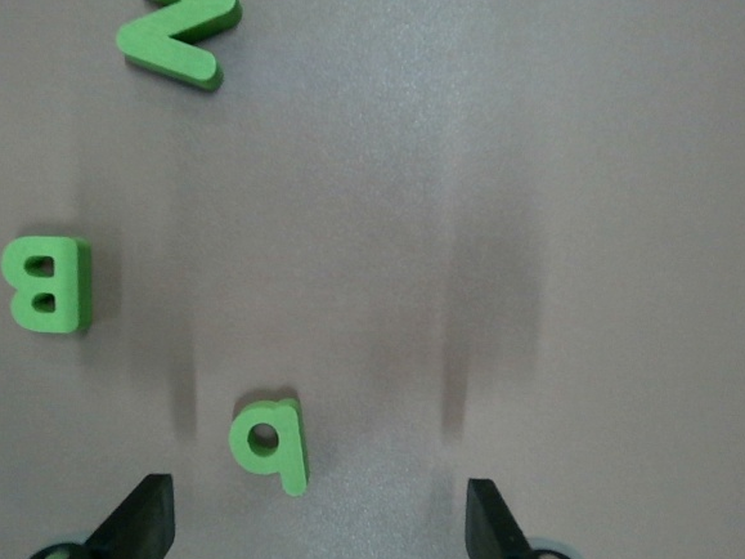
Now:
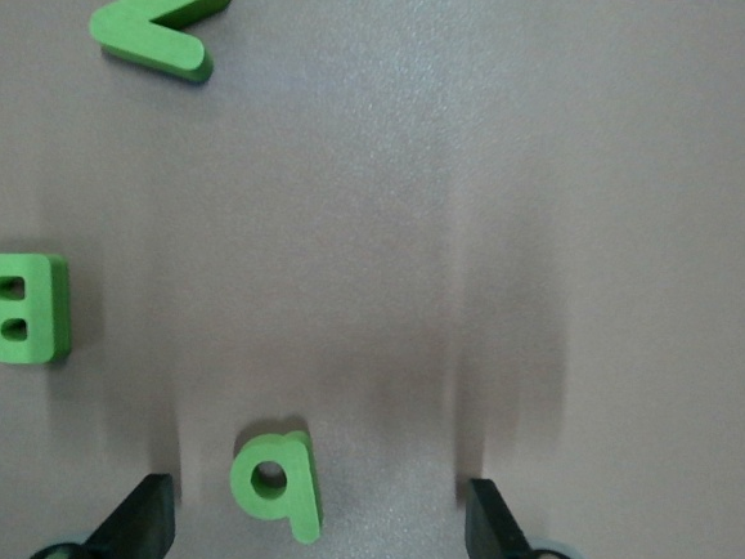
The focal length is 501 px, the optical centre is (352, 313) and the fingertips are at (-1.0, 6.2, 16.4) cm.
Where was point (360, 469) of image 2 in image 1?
[343, 433]
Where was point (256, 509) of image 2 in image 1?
[251, 465]
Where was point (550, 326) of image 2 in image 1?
[527, 307]
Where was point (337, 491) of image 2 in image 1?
[323, 452]
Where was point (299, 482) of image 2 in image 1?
[289, 443]
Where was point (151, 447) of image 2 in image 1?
[160, 409]
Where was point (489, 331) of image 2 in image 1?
[470, 314]
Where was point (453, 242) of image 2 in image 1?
[430, 237]
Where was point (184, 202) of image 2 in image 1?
[195, 195]
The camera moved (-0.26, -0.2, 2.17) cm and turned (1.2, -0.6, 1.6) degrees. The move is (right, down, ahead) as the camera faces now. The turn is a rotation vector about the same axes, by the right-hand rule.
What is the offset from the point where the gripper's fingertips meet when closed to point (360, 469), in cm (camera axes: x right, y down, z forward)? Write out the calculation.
In image 1: (343, 433)
Lens distortion: small
Corrected for the turn = (343, 433) rotated by (-1.2, 0.6, -1.6) degrees = (352, 444)
Disparity in y = 444 - 469 = -25 px
Pixels from centre = 444 - 313 = 131 px
Depth = (focal length · move down - pixels from centre · move ahead) / disparity = (501 · (-0.2) - 131 · 2.17) / (-25) = (-100.2 - 284.27) / (-25) = -384.47 / (-25) = 15.4 cm
Right of the camera = (x - centre x) · depth / focal length = (360 - 352) · 15.4 / 501 = 0.2 cm
Down from the camera = (y - centre y) · depth / focal length = (469 - 313) · 15.4 / 501 = 4.8 cm
From the fingertips = (right, down, depth) - fingertips = (0.2, 4.8, 15.4) - (-1.0, 6.2, 16.4) = (1.2, -1.4, -1.0) cm
Between the fingers? maybe
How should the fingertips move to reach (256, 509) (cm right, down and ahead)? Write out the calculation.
In image 1: (251, 465)
Lens distortion: small
Corrected for the turn = (251, 465) rotated by (-1.2, 0.6, -1.6) degrees = (260, 479)
Disparity in y = 479 - 509 = -30 px
Pixels from centre = 479 - 313 = 166 px
Depth = (focal length · move down - pixels from centre · move ahead) / disparity = (501 · (-0.2) - 166 · 2.17) / (-30) = (-100.2 - 360.22) / (-30) = -460.42 / (-30) = 15.3 cm
Right of the camera = (x - centre x) · depth / focal length = (256 - 352) · 15.3 / 501 = -2.9 cm
Down from the camera = (y - centre y) · depth / focal length = (509 - 313) · 15.3 / 501 = 6.0 cm
From the fingertips = (right, down, depth) - fingertips = (-2.9, 6.0, 15.3) - (-1.0, 6.2, 16.4) = (-1.9, -0.2, -1.1) cm
Between the fingers? yes
